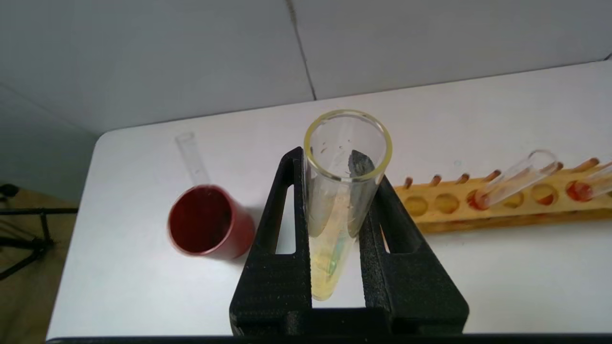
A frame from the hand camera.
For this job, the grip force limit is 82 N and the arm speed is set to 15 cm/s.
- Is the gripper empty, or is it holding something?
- Holding a clear container
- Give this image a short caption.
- Robot gripper holding clear glassware
- Between point <78, 49> and the dark red cup at <205, 222>, what's the distance (cm)?
- The distance is about 26.0 cm.
- I wonder if point <247, 186> is further away from the camera than point <357, 276>. True or false?
- True
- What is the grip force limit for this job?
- 82 N
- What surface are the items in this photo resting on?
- They are resting on a plain white tabletop.
